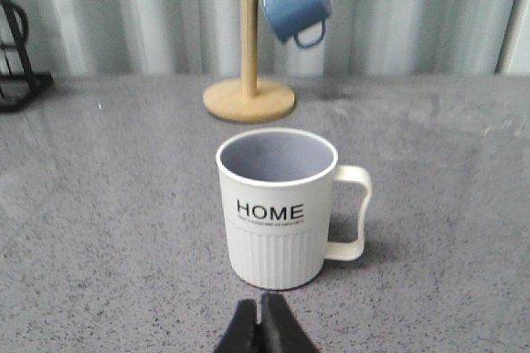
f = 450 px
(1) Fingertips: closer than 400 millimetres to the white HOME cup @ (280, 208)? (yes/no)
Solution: Yes
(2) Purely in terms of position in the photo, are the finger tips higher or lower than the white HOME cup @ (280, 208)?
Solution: Lower
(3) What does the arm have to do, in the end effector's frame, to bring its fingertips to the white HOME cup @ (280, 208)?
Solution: Right by 12 millimetres; down by 25 millimetres; forward by 158 millimetres
